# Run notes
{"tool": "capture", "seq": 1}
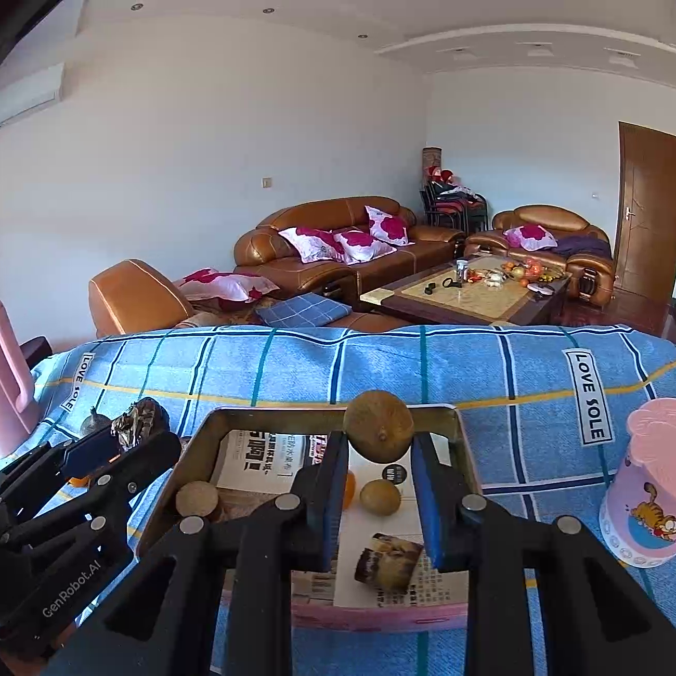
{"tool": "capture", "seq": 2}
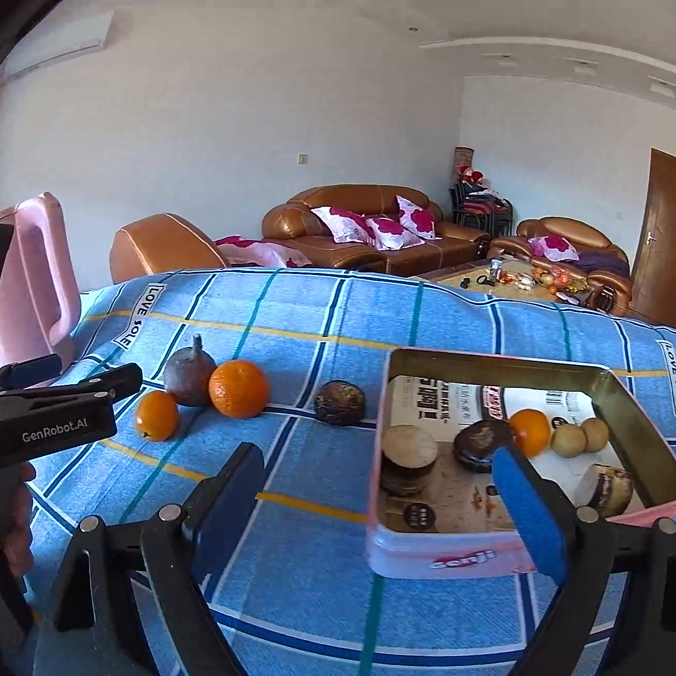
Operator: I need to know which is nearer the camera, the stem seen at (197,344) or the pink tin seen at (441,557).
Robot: pink tin
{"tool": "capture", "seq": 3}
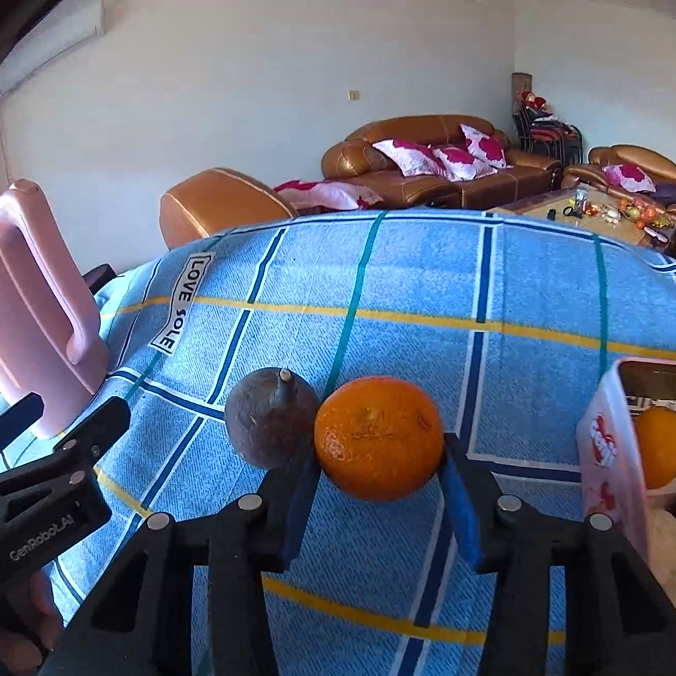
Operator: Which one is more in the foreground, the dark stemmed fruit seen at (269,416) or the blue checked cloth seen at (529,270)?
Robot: dark stemmed fruit
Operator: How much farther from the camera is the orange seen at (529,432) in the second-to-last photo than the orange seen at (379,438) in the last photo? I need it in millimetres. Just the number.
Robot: 95
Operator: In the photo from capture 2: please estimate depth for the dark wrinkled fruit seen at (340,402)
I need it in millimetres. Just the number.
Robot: 224
